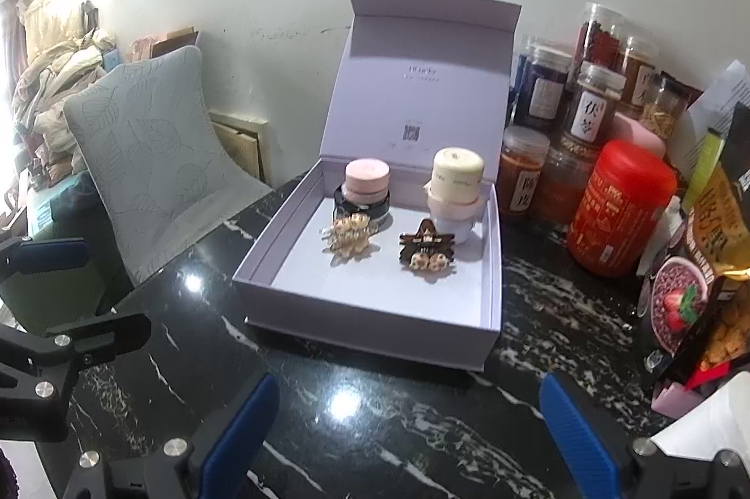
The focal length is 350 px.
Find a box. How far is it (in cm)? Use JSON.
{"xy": [422, 78], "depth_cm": 38.6}
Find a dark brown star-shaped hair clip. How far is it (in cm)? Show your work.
Position in the image: (426, 249)
Edges: (427, 218), (427, 270)
Span in pixels = 270 - 218 = 52 px
True span ≈ 5.4 cm
Distance from the camera = focal length * true span / span in pixels = 350 * 5.4 / 52 = 36.3 cm
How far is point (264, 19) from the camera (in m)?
0.640
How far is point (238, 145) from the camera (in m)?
0.933
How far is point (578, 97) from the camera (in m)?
0.343
